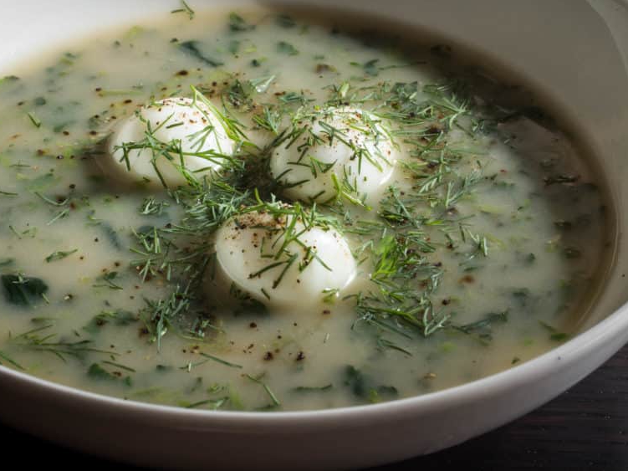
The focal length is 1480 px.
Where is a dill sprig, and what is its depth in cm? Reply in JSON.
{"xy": [55, 345], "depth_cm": 30.2}
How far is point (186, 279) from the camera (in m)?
0.32
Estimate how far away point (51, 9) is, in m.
0.40
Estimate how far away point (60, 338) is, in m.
0.30
